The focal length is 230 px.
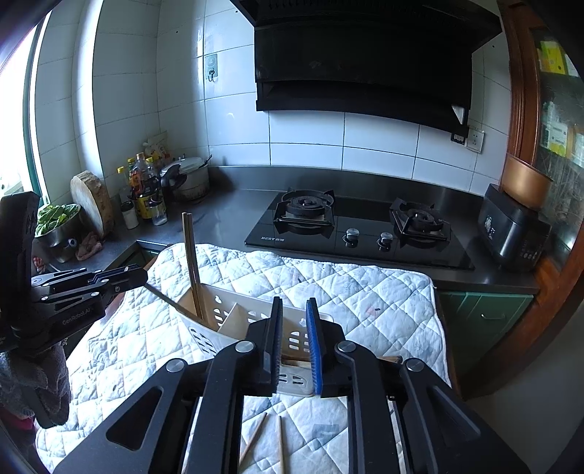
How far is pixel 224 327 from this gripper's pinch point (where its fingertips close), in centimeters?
17.6

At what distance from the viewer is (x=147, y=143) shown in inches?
34.59

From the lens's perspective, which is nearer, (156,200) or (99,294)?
(99,294)

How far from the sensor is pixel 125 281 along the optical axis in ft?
0.53

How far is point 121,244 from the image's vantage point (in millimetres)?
682

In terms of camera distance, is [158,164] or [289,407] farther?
[158,164]

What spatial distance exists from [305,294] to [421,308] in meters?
0.26

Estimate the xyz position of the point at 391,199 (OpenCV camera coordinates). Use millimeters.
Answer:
(450, -218, 927)

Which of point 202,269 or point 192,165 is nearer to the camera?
point 202,269

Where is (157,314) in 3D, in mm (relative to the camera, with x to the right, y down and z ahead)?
(-287, 142, 409)

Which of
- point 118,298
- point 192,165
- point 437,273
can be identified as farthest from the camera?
point 192,165

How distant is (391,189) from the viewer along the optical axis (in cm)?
90.1

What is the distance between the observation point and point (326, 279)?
1.650ft

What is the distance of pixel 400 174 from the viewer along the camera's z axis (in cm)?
88.0

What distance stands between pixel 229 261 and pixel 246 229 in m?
0.20

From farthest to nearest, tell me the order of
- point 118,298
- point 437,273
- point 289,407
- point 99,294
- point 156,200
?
1. point 156,200
2. point 437,273
3. point 118,298
4. point 289,407
5. point 99,294

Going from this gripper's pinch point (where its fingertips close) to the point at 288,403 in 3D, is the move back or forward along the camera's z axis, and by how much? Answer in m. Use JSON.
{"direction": "forward", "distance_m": 0.149}

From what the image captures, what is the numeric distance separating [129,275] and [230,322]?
148 millimetres

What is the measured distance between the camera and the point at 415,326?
1.239 feet

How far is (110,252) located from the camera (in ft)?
2.08

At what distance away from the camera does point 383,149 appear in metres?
0.84

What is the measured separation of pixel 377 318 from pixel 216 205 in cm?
77.5

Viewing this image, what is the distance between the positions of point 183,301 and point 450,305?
2.297 ft

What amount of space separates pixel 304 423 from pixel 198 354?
0.21m

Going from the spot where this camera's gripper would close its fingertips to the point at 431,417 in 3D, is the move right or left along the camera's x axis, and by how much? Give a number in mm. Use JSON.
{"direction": "right", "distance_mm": 41}

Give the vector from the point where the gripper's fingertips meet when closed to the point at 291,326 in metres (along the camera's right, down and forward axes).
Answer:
(-0.001, 0.064, 0.148)

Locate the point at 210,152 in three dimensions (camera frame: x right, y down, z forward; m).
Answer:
(-0.410, -0.485, 1.014)
